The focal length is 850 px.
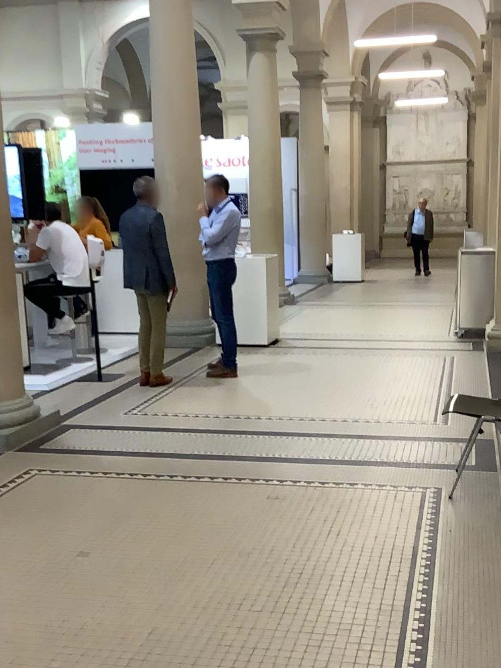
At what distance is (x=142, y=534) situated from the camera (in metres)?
4.01

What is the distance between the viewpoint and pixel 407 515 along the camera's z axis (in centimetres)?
414

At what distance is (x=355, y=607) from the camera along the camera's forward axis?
10.5 feet

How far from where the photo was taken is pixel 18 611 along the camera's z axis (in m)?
3.29

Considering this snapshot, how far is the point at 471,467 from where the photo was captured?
484 cm

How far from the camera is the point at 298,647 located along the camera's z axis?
9.54 feet

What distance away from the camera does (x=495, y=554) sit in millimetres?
3606

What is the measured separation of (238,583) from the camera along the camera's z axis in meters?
3.45
